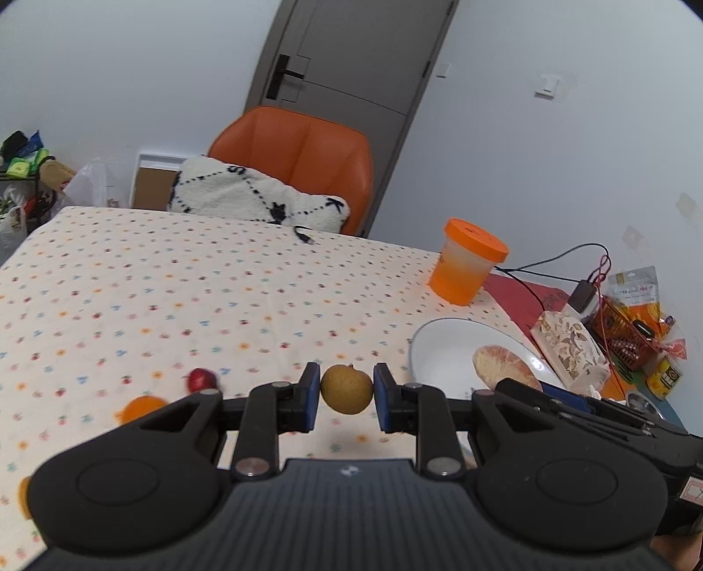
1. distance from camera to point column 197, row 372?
That's 7.9 inches.
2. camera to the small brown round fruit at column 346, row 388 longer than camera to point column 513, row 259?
nope
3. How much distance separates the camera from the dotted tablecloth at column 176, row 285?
I'd estimate 11.8 inches.
